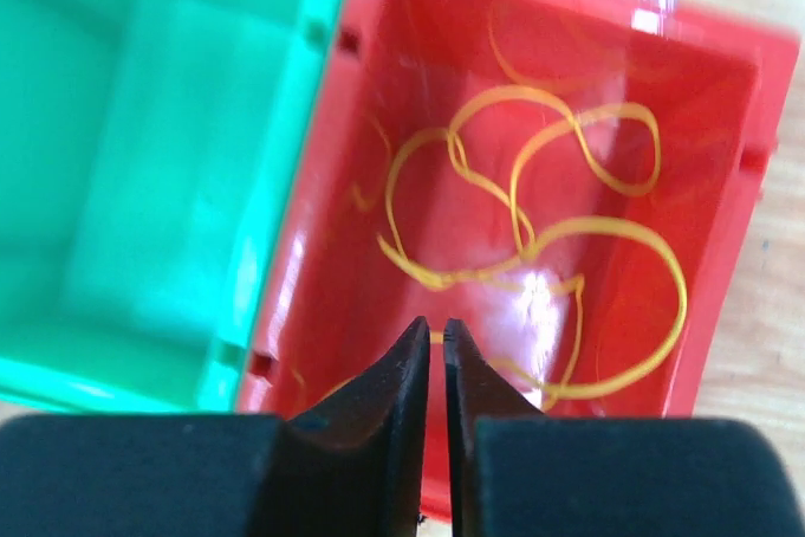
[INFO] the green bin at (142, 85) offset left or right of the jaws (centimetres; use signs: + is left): 13
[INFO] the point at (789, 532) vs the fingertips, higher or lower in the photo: lower
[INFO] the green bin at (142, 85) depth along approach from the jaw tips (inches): 4
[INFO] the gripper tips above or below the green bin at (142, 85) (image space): below
